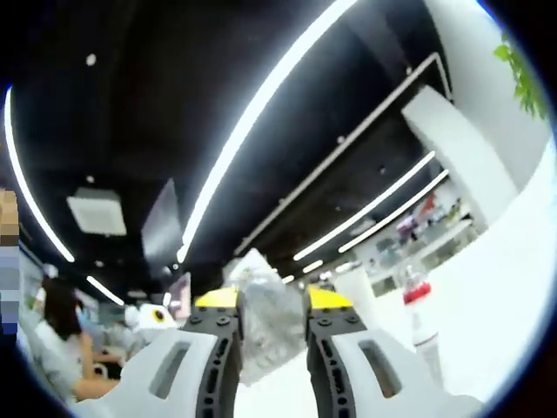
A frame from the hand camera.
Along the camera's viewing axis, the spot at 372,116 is 215 centimetres out.
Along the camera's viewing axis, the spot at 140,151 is 187 centimetres out.
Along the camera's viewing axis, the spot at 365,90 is 198 centimetres out.
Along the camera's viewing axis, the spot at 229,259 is 498 centimetres out.
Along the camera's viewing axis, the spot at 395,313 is 43 centimetres out.
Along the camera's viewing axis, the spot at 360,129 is 230 centimetres out.
